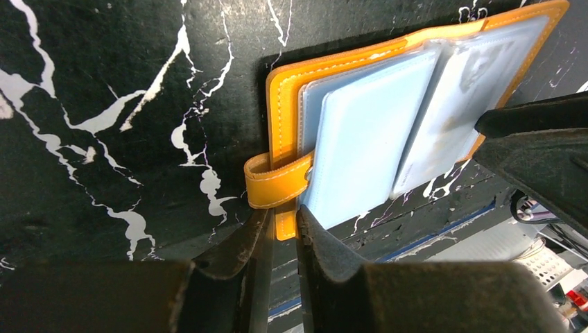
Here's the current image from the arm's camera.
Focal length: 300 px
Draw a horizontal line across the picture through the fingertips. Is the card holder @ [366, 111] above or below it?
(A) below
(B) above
(B) above
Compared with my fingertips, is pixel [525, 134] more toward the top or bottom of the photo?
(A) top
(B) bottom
(A) top
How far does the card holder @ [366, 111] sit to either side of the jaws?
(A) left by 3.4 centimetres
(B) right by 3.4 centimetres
(B) right by 3.4 centimetres
